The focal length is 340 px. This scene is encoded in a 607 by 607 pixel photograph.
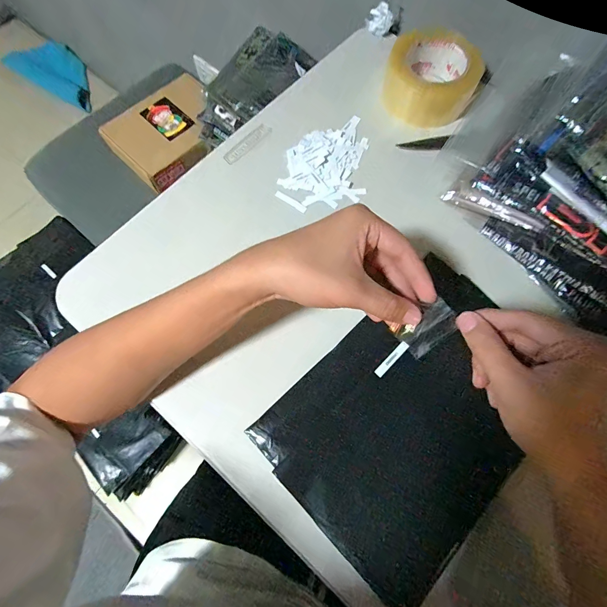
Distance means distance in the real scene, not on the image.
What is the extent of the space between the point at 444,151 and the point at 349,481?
15.89 inches

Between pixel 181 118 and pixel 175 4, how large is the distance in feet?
3.788

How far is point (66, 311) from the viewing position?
0.371 m

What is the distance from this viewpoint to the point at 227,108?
2.219ft

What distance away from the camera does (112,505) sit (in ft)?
3.079

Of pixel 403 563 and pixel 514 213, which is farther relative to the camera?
pixel 514 213

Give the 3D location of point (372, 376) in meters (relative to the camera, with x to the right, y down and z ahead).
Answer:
(0.068, 0.072, 0.329)

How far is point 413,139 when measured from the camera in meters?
0.441

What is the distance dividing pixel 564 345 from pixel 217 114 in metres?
0.712

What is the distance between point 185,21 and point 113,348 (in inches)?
74.19

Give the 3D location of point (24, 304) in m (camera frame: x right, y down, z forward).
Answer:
(-0.736, 0.005, 0.902)

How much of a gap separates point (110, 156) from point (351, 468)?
1114 mm

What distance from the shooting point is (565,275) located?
1.131 feet

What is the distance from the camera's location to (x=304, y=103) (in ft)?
1.506

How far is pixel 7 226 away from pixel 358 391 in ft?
5.243

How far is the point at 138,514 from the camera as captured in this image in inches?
37.19

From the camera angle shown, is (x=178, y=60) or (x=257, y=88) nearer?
(x=257, y=88)

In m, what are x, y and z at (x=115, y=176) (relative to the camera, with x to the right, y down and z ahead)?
(-0.576, -0.388, 1.050)

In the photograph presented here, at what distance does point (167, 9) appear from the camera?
152.5 centimetres

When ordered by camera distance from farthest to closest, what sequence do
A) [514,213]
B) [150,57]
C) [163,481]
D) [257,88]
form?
1. [150,57]
2. [163,481]
3. [257,88]
4. [514,213]

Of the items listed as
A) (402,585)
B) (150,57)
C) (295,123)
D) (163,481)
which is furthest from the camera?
(150,57)

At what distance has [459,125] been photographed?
0.435m
